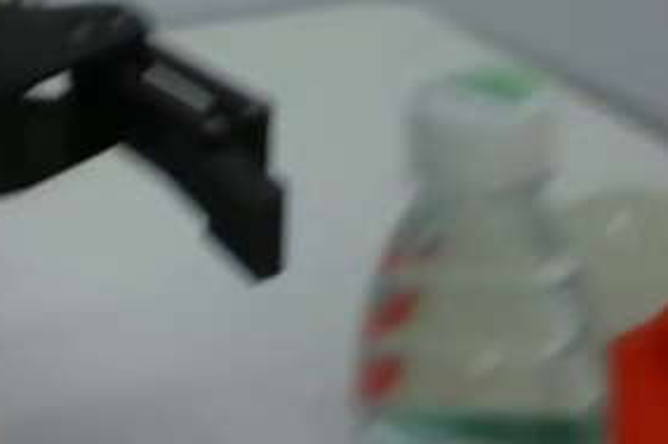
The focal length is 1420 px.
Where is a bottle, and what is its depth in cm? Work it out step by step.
Location: (481, 362)
Endpoints: (361, 350), (603, 350)
Size in pixels = 603 - 361 = 242 px
Physical size ≈ 5.5 cm
Distance from the camera = focal length × physical size / size in pixels = 1420 × 5.5 / 242 = 32.3 cm
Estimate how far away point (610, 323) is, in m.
0.525
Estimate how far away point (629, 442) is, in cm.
41.7
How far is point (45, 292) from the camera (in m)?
0.592
